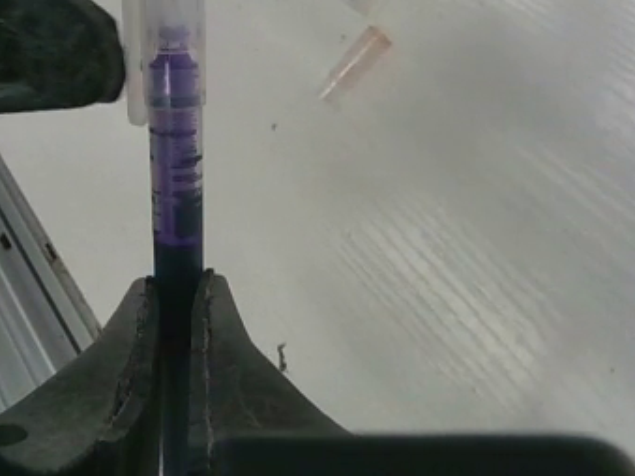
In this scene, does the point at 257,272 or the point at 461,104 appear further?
the point at 257,272

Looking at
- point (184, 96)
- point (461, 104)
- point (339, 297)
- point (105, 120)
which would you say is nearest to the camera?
point (184, 96)

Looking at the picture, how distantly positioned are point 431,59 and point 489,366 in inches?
4.10

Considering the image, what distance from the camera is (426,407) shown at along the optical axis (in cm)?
25.5

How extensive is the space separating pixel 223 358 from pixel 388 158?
18.0 centimetres

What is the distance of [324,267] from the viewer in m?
0.281

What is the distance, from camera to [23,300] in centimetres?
38.6

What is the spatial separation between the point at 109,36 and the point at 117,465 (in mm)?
61

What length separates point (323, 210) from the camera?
28.3cm

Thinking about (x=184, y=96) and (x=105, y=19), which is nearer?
(x=105, y=19)

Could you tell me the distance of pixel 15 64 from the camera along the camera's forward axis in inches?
3.84

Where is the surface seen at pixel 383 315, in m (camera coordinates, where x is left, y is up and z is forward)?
(-0.022, -0.027, 0.266)

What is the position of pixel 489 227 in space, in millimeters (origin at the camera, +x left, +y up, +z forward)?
(-54, 4, 246)

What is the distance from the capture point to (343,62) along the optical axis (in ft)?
0.924

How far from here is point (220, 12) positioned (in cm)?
32.1

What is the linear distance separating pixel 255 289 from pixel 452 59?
4.55 inches

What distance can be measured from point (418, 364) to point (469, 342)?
0.064 ft

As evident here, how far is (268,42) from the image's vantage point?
303 mm

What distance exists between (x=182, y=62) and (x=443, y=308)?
15.3 cm

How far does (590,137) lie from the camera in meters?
0.230

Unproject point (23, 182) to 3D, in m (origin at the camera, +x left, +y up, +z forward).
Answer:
(0.164, 0.031, 0.396)

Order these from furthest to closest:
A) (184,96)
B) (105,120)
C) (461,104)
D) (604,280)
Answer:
1. (105,120)
2. (461,104)
3. (604,280)
4. (184,96)

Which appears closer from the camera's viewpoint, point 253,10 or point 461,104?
point 461,104
